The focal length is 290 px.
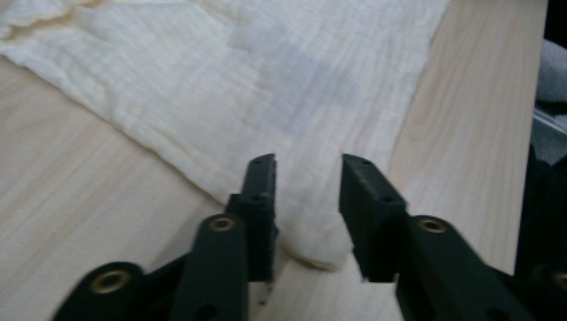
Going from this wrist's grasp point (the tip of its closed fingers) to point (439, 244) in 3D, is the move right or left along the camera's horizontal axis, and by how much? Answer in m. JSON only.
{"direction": "right", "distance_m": 0.024}

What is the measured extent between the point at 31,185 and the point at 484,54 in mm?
300

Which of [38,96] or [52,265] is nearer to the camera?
[52,265]

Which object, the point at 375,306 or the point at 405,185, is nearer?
the point at 375,306

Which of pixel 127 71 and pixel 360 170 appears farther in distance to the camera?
pixel 127 71

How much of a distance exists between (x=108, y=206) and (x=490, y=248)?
0.191 m

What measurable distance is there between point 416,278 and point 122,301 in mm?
60

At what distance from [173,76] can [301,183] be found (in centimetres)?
9.7

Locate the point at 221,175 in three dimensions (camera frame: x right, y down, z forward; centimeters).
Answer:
(-3.1, 0.8, 14.6)

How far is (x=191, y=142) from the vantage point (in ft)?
0.500

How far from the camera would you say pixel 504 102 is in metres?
0.202

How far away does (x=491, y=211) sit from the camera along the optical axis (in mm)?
161

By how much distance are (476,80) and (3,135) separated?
286 millimetres

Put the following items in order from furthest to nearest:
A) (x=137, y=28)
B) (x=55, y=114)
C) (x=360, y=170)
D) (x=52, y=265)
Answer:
(x=137, y=28), (x=55, y=114), (x=52, y=265), (x=360, y=170)

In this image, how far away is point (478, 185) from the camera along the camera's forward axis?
167 millimetres

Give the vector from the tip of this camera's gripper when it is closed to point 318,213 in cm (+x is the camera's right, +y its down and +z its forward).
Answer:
(0.8, 1.9, 3.2)

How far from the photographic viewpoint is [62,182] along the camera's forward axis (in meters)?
0.133

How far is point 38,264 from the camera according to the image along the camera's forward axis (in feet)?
0.386

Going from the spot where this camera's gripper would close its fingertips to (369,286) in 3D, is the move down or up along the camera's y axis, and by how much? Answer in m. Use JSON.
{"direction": "down", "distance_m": 0.051}

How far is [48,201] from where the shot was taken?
0.129 meters

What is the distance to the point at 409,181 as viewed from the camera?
0.161 meters

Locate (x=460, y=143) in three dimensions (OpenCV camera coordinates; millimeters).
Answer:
(110, -11, 179)

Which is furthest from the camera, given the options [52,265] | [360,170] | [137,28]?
[137,28]

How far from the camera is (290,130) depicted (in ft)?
0.540

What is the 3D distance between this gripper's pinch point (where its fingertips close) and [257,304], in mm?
58

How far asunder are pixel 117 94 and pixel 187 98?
38 millimetres

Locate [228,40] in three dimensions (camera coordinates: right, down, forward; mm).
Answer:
(-36, -78, 188)
